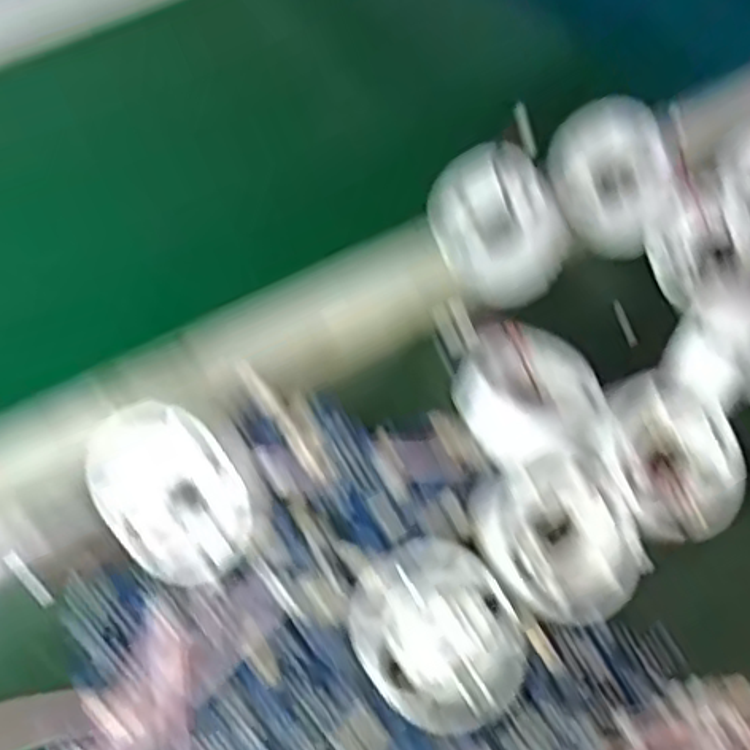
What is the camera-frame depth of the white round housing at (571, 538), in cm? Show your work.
Edge pixels: (504, 471), (608, 619)
Real span parallel to the image plane ≈ 6.8 cm
Span in pixels = √((608 - 504)² + (619 - 471)²) = 181 px
Focal length ≈ 900 px
Distance from the camera = focal length · real span / span in pixels = 900 · 6.8 / 181 = 33.8 cm
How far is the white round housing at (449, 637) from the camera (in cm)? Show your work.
Edge pixels: (388, 552), (488, 724)
Real span parallel to the image plane ≈ 7.2 cm
Span in pixels = √((488 - 388)² + (724 - 552)²) = 199 px
Distance from the camera = focal length · real span / span in pixels = 900 · 7.2 / 199 = 32.6 cm
